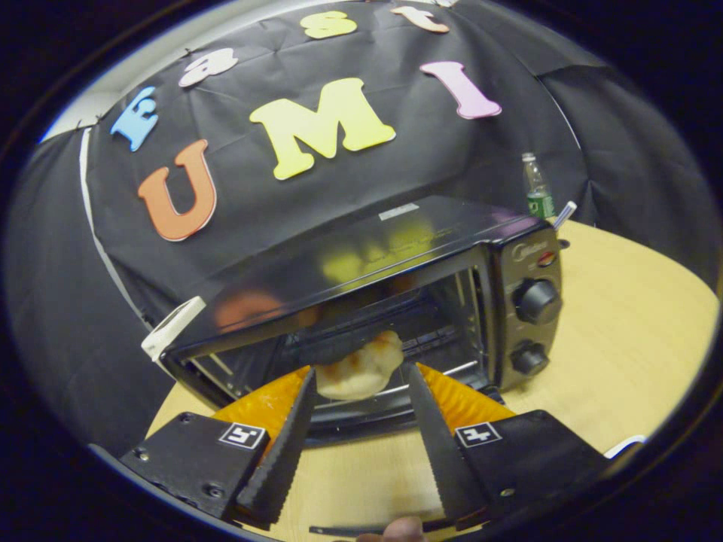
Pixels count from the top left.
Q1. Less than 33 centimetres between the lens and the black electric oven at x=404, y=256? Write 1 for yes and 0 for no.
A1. 1

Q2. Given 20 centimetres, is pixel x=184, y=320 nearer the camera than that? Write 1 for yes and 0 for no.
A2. 0

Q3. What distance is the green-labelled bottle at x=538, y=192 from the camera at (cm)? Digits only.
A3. 41.6

